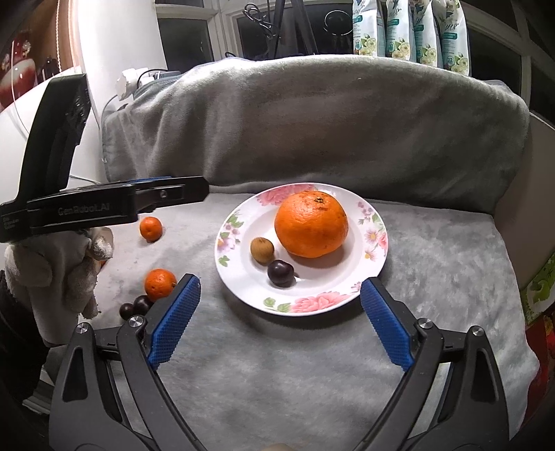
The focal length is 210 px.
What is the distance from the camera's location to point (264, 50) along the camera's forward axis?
824 mm

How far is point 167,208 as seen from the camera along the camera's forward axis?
34.4cm

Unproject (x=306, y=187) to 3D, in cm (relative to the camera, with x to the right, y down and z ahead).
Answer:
(3.5, -4.1, 27.6)

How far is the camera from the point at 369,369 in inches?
4.97

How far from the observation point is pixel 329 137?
0.821 feet

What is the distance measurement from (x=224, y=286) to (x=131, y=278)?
0.476 ft

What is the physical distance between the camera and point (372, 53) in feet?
0.896

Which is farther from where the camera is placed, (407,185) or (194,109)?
(194,109)

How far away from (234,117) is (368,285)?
0.255 metres

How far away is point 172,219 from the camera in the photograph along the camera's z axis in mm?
316

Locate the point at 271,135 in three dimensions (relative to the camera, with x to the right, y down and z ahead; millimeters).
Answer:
(-10, -111, 267)

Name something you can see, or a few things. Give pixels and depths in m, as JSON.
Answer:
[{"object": "grey blanket", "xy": [278, 364], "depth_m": 0.144}, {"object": "dark plum", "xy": [280, 273], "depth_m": 0.195}, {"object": "brown longan-like fruit", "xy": [262, 249], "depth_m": 0.215}]

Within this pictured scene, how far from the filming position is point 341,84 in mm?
201

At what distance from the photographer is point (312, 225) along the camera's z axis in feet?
0.616

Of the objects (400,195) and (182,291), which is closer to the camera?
(182,291)

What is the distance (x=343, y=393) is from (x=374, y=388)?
24 mm

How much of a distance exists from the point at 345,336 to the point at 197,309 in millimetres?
144

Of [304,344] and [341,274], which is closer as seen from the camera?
[304,344]
